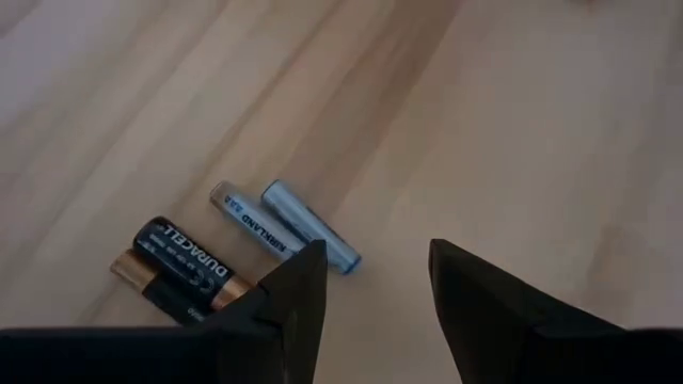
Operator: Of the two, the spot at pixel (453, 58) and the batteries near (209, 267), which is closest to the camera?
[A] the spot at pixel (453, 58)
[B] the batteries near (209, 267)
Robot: [B]
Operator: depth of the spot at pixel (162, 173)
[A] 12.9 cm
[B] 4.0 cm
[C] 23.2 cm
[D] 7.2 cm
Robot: [A]
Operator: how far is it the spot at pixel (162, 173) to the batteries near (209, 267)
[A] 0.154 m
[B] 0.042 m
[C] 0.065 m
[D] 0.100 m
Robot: [B]
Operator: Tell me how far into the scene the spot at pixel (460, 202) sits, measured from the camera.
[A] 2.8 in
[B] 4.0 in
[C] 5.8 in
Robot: [C]
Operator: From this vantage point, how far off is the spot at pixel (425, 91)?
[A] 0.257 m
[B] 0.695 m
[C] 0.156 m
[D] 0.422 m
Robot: [C]
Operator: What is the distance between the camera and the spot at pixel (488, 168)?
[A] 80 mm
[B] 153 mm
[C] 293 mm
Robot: [B]
